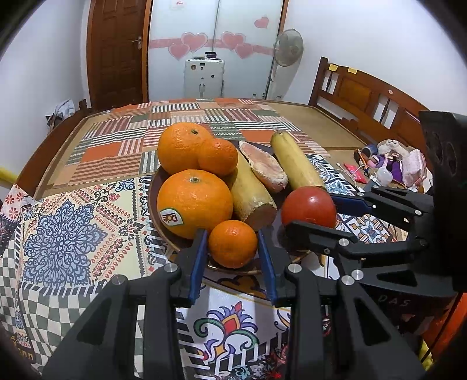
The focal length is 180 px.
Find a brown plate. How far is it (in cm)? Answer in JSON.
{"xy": [163, 234], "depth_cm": 13.3}
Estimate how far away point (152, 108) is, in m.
0.911
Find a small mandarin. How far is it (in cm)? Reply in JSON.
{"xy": [233, 244], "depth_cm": 10.7}
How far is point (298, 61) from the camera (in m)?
1.454
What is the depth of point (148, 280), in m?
0.067
